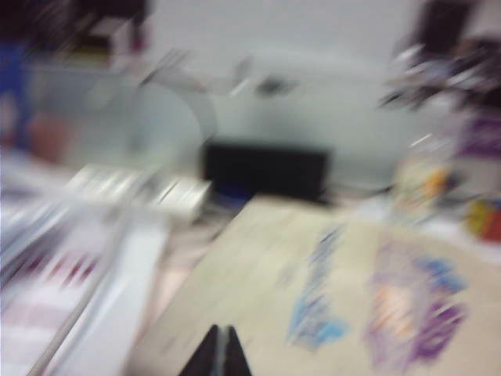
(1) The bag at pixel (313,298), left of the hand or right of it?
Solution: right
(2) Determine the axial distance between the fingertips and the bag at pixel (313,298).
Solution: 0.191 meters
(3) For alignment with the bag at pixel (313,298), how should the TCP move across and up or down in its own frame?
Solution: right 0.063 meters / down 0.185 meters
